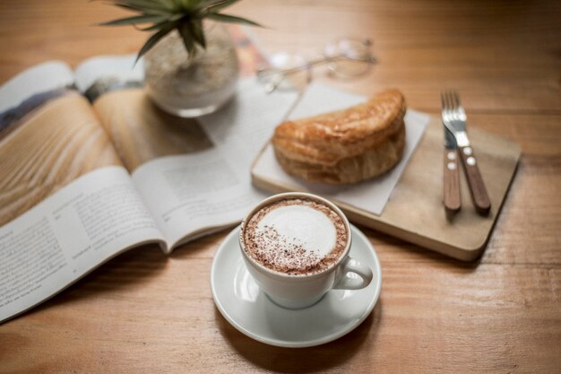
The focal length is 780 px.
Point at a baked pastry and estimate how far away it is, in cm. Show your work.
Location: (344, 142)
Opposite edges: (277, 160), (404, 125)
Apparent size = √((404 - 277)² + (160 - 125)²) = 132 px
Physical size ≈ 13.2 cm
Distance from the camera = focal length × physical size / apparent size = 780 × 13.2 / 132 = 78.0 cm
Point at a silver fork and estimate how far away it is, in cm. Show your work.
Location: (465, 149)
Opposite edges: (446, 91), (485, 213)
Apparent size = √((485 - 446)² + (213 - 91)²) = 128 px
Physical size ≈ 13.2 cm
Distance from the camera = focal length × physical size / apparent size = 780 × 13.2 / 128 = 80.4 cm
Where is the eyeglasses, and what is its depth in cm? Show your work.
Location: (332, 57)
Opposite edges: (257, 77), (371, 52)
Apparent size = √((371 - 257)² + (77 - 52)²) = 117 px
Physical size ≈ 14.2 cm
Distance from the camera = focal length × physical size / apparent size = 780 × 14.2 / 117 = 94.7 cm
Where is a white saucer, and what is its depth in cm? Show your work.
Location: (289, 320)
Opposite edges: (212, 295), (374, 304)
Apparent size = √((374 - 212)² + (304 - 295)²) = 162 px
Physical size ≈ 14.2 cm
Distance from the camera = focal length × physical size / apparent size = 780 × 14.2 / 162 = 68.4 cm
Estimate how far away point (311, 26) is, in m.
1.012
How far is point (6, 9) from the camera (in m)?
1.045
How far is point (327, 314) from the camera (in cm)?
68.1
